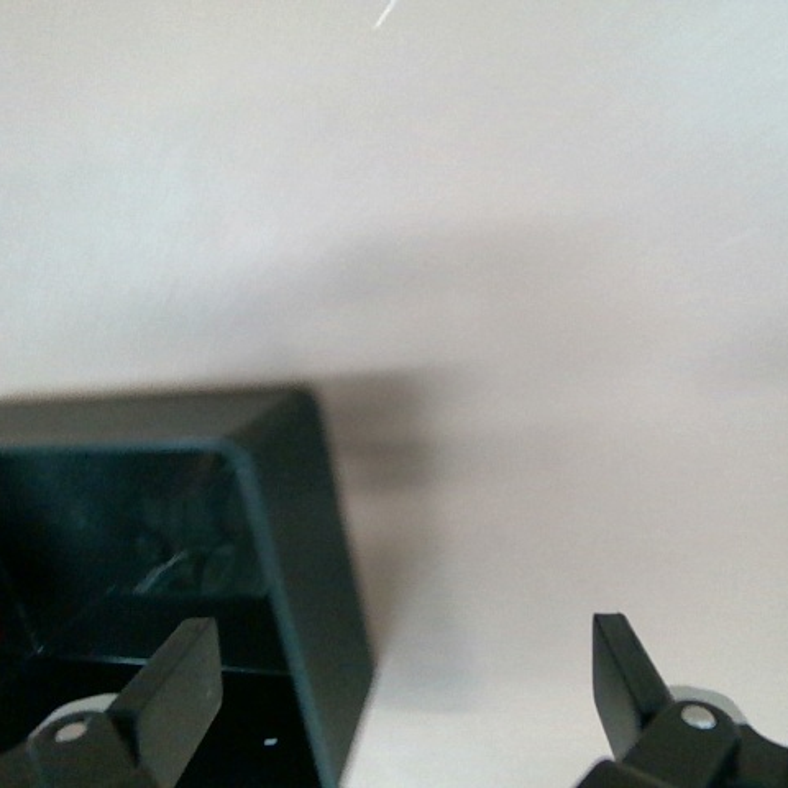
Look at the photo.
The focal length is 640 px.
Input: How far am I from the shallow black plastic box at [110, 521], measured at the fingertips in cm? A rough figure will do. Number only.
Output: 35
